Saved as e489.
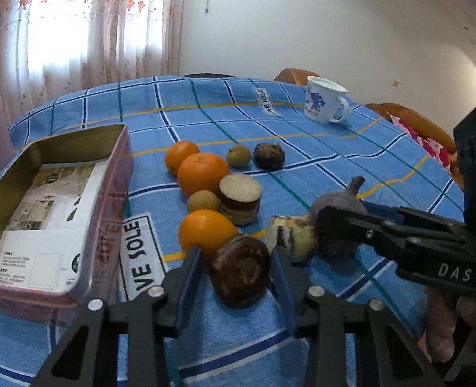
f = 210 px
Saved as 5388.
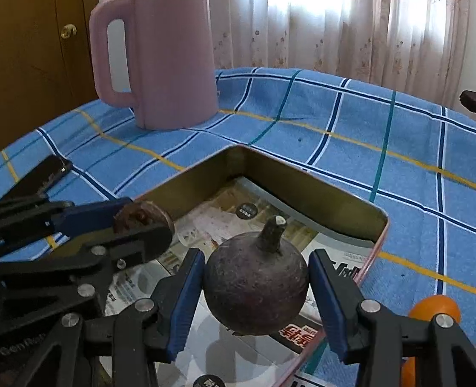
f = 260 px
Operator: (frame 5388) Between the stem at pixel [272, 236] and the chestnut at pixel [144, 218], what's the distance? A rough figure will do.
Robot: ~3 inches.
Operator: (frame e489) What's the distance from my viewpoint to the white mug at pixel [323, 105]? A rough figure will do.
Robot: ~16 inches.
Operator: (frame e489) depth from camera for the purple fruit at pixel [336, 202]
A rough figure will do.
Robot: ~5 inches.
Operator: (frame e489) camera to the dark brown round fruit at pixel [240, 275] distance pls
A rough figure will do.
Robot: ~4 inches.
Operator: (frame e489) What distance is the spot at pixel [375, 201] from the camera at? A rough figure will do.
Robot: ~8 inches.
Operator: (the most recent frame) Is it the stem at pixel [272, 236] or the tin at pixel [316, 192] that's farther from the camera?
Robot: The tin.
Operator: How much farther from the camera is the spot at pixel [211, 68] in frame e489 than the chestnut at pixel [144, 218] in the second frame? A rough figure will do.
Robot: 81 inches.
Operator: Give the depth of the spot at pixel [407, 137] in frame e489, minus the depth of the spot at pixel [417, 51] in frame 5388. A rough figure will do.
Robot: -36 inches.
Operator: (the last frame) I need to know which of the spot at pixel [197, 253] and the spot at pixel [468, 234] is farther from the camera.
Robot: The spot at pixel [468, 234].
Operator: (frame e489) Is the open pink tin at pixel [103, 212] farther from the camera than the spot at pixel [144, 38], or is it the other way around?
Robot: The spot at pixel [144, 38].
